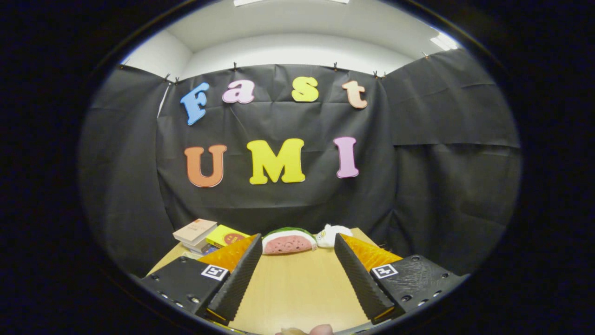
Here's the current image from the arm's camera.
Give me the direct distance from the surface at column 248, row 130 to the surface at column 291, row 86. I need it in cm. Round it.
Around 48 cm.
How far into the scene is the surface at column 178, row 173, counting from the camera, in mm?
Around 829 mm.
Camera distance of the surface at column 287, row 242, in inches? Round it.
Around 26 in.
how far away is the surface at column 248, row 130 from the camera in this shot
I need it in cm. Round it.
Around 91 cm.
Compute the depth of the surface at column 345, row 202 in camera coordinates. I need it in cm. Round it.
Around 103 cm.
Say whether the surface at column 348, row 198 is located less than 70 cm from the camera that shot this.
Nope.
